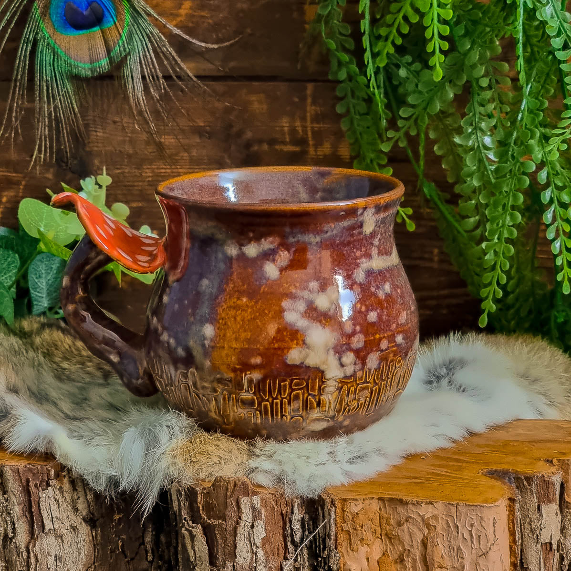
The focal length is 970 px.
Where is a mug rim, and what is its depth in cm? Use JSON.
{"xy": [288, 205], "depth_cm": 33.7}
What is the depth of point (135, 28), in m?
0.45
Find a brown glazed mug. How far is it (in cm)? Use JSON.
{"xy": [258, 301], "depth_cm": 34.7}
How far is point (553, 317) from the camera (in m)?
0.45
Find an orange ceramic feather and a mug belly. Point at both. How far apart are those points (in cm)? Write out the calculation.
Orange ceramic feather: pixel (116, 235), depth ≈ 37.1 cm
Mug belly: pixel (284, 353), depth ≈ 34.4 cm
Gap across the image ≈ 7.7 cm
Depth gap = 37.1 - 34.4 = 2.7 cm
Total distance = sqrt(gap across the image^2 + depth gap^2) = sqrt(7.7^2 + 2.7^2) = 8.2 cm
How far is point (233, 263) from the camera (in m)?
0.35
